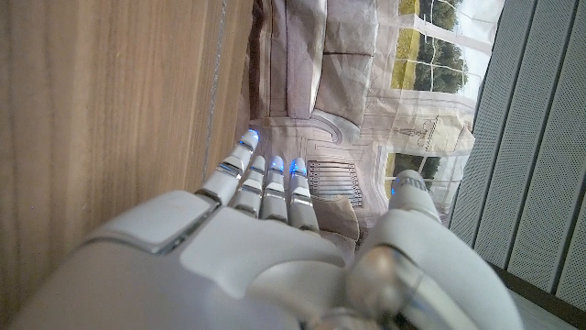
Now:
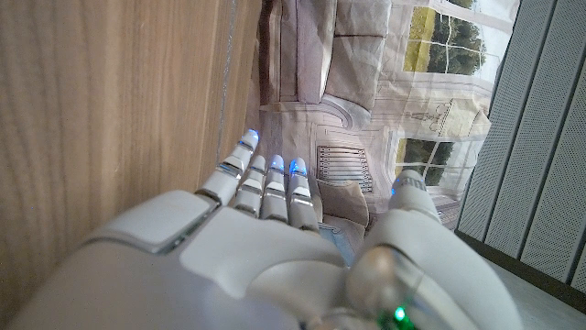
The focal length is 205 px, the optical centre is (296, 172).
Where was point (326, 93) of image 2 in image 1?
[316, 109]
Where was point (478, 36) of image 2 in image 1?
[460, 56]
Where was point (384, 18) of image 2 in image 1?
[371, 38]
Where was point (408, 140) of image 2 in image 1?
[397, 155]
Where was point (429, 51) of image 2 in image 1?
[415, 70]
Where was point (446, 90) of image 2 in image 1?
[432, 107]
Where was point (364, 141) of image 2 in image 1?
[354, 156]
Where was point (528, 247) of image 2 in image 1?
[515, 256]
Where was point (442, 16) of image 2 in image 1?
[426, 38]
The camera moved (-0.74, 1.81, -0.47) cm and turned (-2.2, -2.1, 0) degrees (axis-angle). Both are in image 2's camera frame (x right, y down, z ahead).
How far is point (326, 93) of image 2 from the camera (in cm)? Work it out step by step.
Same point in image 1: (316, 109)
Lens distortion: small, but non-square pixels can throw off triangulation
Estimated depth ≈ 63.5 cm
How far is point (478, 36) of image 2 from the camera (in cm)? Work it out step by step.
Same point in image 1: (460, 56)
Lens distortion: small, but non-square pixels can throw off triangulation
Estimated depth ≈ 61.5 cm
